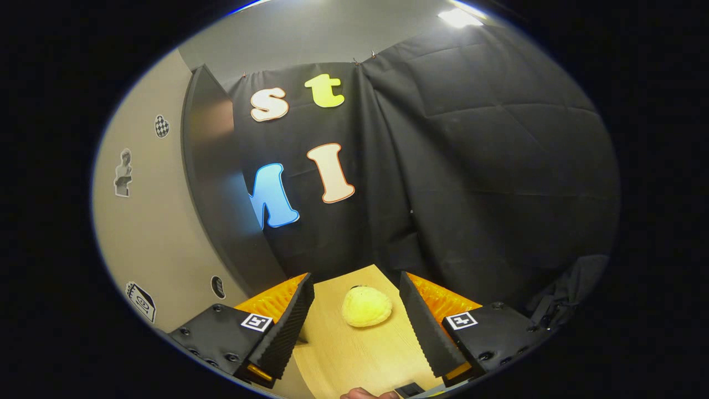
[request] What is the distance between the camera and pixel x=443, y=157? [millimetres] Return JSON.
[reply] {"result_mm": 636}
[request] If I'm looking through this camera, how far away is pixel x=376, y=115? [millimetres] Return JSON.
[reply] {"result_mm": 820}
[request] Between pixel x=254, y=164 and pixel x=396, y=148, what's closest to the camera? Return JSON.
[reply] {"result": "pixel x=254, y=164"}
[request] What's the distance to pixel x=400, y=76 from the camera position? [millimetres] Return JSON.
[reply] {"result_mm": 641}
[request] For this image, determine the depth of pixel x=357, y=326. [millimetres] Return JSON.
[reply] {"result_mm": 442}
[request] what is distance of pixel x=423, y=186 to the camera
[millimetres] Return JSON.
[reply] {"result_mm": 750}
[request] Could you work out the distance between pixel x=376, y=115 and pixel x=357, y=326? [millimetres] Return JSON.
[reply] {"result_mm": 1055}
